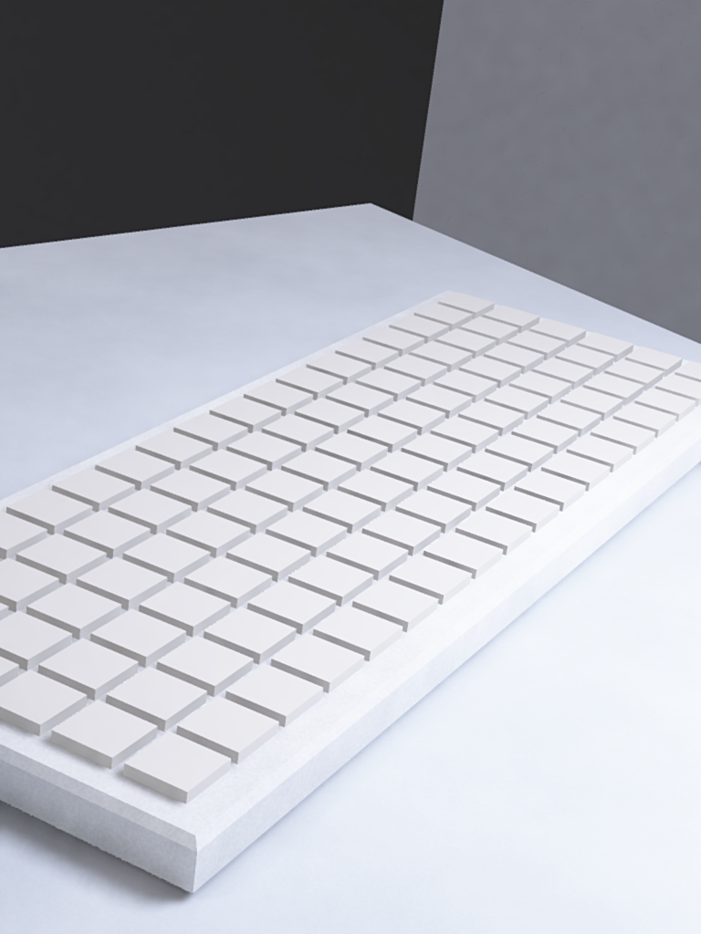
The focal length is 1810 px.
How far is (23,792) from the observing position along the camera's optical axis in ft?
1.243

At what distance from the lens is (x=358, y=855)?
1.261ft

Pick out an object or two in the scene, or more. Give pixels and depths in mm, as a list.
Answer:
- keyboard [308, 566]: 466 mm

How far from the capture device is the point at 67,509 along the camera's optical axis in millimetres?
479

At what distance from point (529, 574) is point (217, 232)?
33.8cm

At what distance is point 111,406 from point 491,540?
0.513 feet

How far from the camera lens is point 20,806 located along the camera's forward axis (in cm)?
38.1

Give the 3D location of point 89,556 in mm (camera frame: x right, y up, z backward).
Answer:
(-66, -23, -456)

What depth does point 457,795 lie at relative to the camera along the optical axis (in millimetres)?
409

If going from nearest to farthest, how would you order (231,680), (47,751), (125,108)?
(47,751)
(231,680)
(125,108)

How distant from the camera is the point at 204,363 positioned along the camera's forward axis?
0.636m

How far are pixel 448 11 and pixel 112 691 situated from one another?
237.3cm

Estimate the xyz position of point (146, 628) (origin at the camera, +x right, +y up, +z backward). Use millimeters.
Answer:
(-48, -38, -427)

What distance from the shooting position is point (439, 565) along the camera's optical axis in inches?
18.74

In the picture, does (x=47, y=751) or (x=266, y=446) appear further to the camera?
(x=266, y=446)

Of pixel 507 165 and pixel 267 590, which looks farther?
pixel 507 165

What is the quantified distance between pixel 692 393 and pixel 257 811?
0.294m

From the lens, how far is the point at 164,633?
0.426 metres
